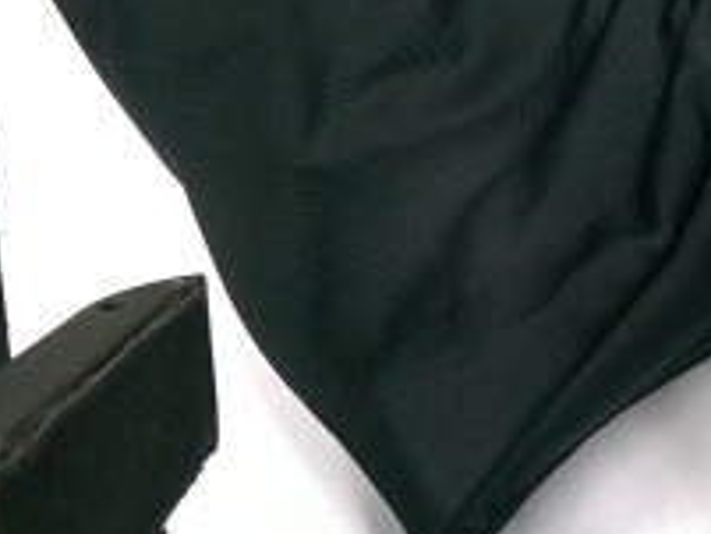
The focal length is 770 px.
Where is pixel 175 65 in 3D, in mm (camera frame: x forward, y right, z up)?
(185, -40, 46)

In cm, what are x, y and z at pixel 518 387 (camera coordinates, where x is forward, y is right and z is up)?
(10.7, 2.3, -1.7)

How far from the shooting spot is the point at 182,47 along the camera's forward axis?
0.19 metres

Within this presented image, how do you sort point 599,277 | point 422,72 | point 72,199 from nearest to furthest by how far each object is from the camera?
point 599,277, point 422,72, point 72,199

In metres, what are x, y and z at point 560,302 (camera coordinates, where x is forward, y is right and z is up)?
(0.111, 0.031, -0.005)

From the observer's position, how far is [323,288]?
13.7cm

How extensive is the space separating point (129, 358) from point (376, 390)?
51mm

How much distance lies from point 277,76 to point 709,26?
9.5 cm

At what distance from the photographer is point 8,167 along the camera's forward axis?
8.06 inches

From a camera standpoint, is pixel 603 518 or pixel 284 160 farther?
pixel 284 160

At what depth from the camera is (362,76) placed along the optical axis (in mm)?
166

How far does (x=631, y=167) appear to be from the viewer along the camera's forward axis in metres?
0.12

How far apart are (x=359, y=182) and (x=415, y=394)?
0.05 metres

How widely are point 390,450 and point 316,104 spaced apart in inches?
3.24

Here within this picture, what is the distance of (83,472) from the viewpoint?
71 mm

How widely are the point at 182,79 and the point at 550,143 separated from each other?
90 millimetres

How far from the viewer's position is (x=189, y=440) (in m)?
0.09

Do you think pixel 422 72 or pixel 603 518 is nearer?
pixel 603 518

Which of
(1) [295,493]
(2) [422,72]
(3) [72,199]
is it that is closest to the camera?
(1) [295,493]

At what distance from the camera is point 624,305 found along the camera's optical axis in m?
0.11

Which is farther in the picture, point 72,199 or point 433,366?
point 72,199

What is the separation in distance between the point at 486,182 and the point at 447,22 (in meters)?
0.05

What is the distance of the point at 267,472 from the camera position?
5.57 inches
